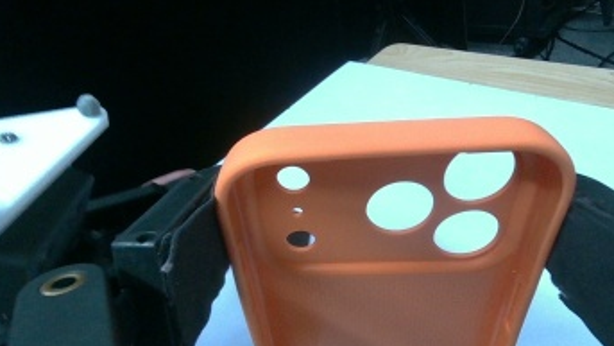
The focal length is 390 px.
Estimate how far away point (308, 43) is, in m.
1.304
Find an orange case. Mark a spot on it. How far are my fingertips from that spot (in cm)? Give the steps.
Where the fingertips would meet: at (375, 190), depth ≈ 11.2 cm
Orange case: at (373, 307), depth ≈ 10.0 cm
Ahead = object depth − fingertip depth = 10.0 − 11.2 = -1.2 cm
Right of the fingertips ≈ -0.2 cm
Down from the fingertips ≈ 2.9 cm
Total distance = √(ahead² + right² + down²) = √((-1.2)² + (-0.2)² + 2.9²) = 3.1 cm
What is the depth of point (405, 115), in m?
0.436
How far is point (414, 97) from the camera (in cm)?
45.9
